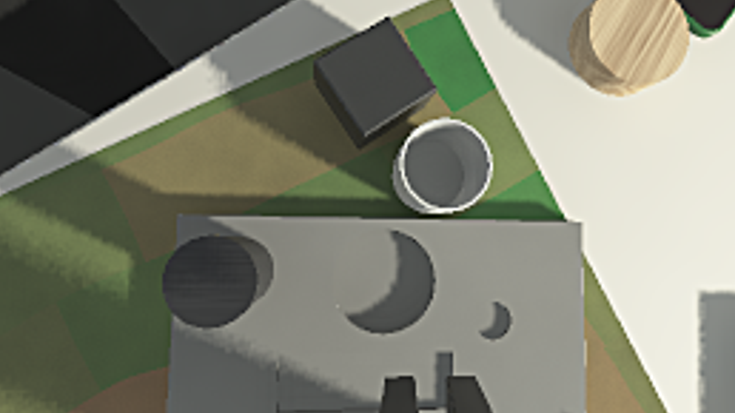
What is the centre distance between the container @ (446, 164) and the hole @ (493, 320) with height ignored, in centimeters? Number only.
7.5
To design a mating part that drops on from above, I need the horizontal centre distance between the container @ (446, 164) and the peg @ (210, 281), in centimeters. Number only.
9.9
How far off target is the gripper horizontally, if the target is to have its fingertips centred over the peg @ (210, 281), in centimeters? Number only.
7.4
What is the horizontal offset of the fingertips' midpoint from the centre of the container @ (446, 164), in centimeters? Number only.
7.9
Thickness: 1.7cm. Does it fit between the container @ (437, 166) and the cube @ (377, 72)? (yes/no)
no
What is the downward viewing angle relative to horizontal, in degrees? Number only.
85
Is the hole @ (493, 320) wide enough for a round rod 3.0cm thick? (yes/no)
no
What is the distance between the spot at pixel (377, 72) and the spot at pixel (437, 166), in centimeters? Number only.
6.0
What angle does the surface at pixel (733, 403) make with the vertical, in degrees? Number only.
90
